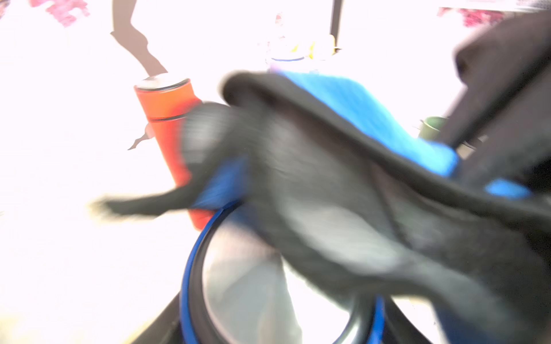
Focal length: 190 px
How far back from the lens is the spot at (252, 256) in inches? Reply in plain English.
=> As far as I can tell, the spot at (252, 256) is 2.8 in from the camera.
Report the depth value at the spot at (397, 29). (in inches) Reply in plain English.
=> The camera sees the spot at (397, 29) at a depth of 22.5 in.
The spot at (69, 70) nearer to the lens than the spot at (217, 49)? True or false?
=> True
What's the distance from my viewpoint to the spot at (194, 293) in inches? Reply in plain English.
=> Looking through the camera, the spot at (194, 293) is about 2.6 in away.
